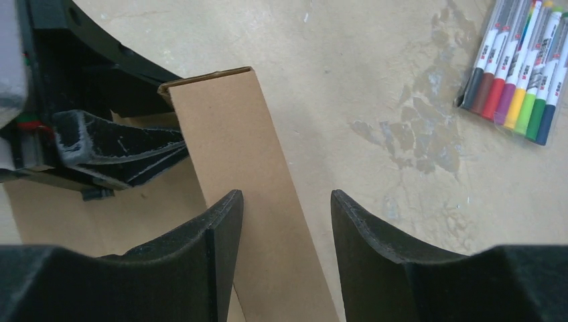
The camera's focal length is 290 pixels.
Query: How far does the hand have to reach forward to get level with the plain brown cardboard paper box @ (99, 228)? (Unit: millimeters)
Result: 25
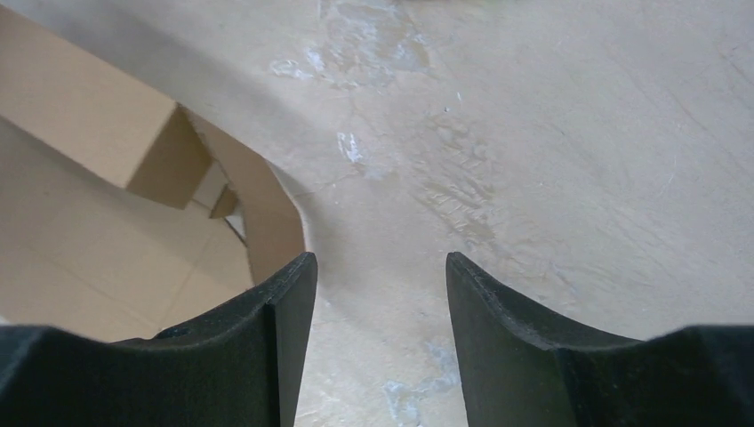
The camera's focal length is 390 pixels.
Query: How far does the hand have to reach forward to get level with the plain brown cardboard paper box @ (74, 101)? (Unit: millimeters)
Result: 78
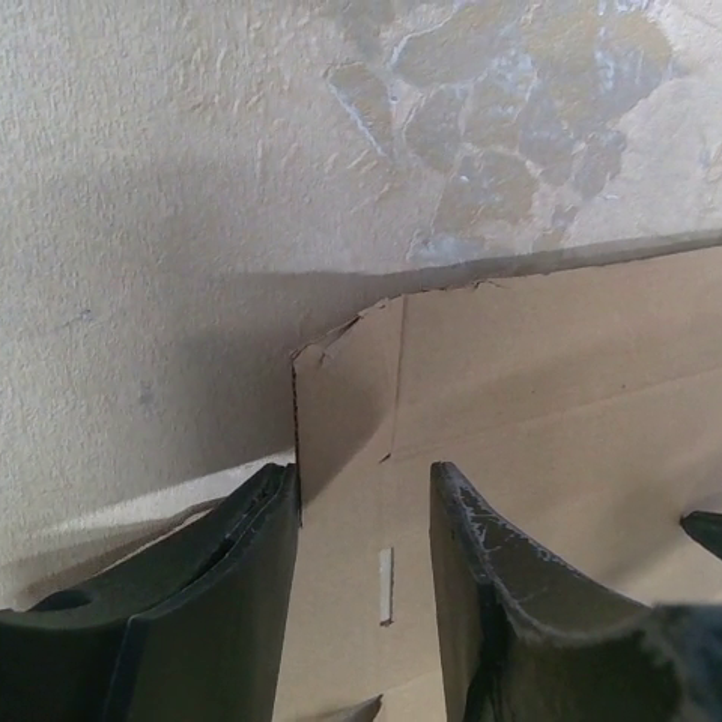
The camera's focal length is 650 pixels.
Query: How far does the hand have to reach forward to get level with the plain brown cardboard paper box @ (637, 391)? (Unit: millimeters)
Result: 57
